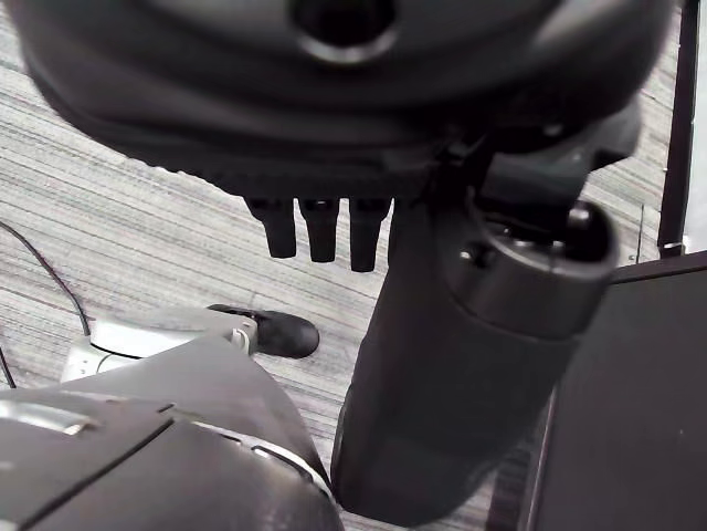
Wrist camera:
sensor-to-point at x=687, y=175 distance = 798 mm
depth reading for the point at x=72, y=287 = 516 mm
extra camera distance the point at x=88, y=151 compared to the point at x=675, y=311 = 238 mm
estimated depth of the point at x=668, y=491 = 261 mm
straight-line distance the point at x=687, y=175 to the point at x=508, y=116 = 1110 mm
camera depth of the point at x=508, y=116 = 45 mm
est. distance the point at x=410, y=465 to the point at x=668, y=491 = 326 mm
